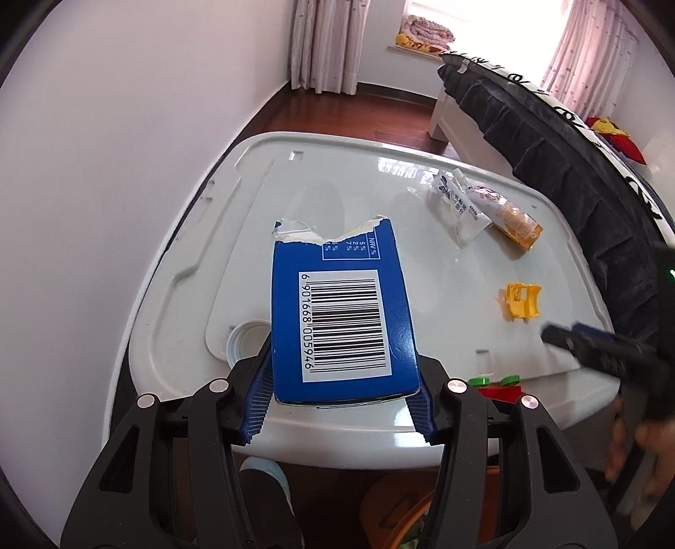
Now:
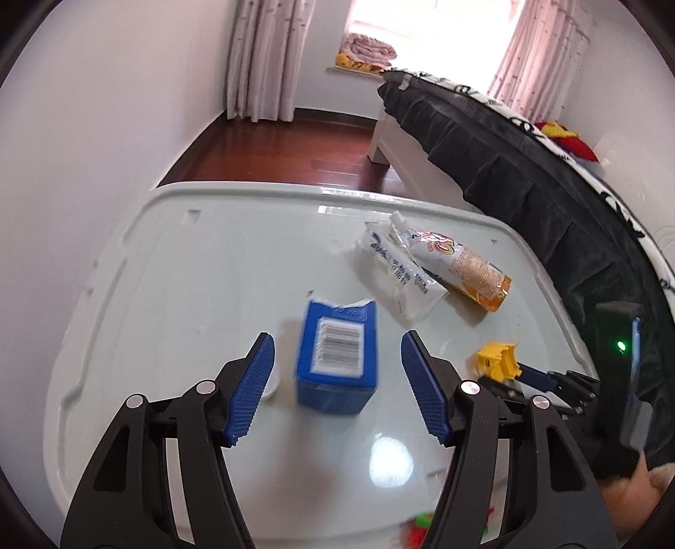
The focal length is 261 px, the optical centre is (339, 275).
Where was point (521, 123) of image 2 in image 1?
[564, 112]
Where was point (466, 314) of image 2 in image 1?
[507, 250]
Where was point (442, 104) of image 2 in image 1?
[497, 90]
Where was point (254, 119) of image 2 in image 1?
[318, 91]
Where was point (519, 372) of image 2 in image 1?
moved
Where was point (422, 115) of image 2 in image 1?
[479, 98]
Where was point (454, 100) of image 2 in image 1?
[508, 87]
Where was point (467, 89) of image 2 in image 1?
[519, 78]
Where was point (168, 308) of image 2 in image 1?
[285, 212]
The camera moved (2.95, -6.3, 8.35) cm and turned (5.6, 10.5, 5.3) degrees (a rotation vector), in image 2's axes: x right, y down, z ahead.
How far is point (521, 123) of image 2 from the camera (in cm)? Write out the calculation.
In image 1: (564, 112)
Lens distortion: too large to triangulate
Depth ≈ 39.5 cm
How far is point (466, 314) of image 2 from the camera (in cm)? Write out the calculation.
In image 1: (507, 250)
Lens distortion: too large to triangulate
Depth ≈ 25.3 cm
